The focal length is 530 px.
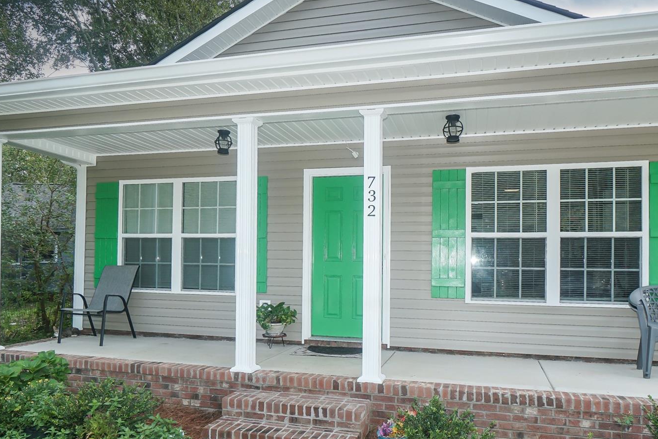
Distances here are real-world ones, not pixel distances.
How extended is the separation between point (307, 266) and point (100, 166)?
10.1 feet

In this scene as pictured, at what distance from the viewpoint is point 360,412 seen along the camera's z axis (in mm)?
3800

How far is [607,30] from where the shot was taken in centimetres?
314

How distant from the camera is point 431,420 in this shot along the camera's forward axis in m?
3.44

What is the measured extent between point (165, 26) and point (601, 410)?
10.4m

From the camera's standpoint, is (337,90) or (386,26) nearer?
(337,90)

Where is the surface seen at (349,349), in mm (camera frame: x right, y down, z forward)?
(218, 1334, 5597)

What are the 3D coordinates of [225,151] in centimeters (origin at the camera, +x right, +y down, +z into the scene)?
(-102, -69, 525)

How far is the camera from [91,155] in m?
6.73

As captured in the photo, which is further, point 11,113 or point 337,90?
point 11,113

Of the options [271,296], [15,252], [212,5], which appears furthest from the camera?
[212,5]

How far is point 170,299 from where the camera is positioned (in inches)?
257

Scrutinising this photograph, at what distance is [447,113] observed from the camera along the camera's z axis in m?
4.48

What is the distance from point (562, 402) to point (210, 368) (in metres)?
2.77

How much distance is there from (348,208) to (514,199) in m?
1.73

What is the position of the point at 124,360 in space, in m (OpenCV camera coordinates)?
(-1.87, 1.27, 5.03)

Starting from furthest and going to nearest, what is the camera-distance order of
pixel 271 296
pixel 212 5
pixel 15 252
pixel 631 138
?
pixel 212 5
pixel 15 252
pixel 271 296
pixel 631 138

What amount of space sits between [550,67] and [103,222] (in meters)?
5.53

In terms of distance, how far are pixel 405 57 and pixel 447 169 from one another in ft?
6.69

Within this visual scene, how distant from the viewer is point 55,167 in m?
10.6

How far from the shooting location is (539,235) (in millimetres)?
5131

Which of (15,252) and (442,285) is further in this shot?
(15,252)

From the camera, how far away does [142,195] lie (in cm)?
668
